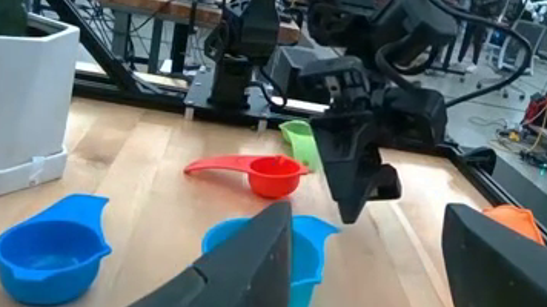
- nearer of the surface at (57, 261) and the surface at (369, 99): The surface at (57, 261)
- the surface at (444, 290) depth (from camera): 44.2 centimetres
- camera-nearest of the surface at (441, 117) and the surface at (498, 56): The surface at (441, 117)
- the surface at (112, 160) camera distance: 57.0 centimetres
